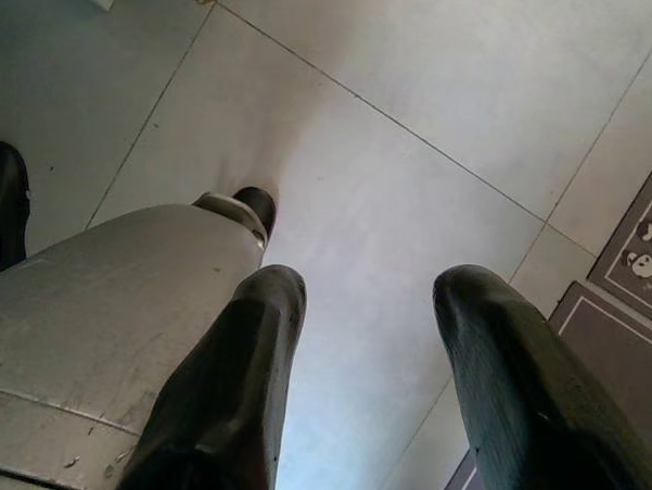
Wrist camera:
1. depth from camera for the dark mat at <637, 266>
69.0 centimeters
2. How far away does the point at <124, 184> sit from the point where this was shot?
60.4 centimeters
3. Let me check the distance from the dark mat at <637, 266> to the point at <124, 184>.
79.4 centimeters
4. Range to the point at <201, 174>?
61.7 centimeters
5. does the point at <505, 135> exceed 100 centimeters in distance from the camera
no
6. distance camera the point at <495, 340>
7.0 centimeters
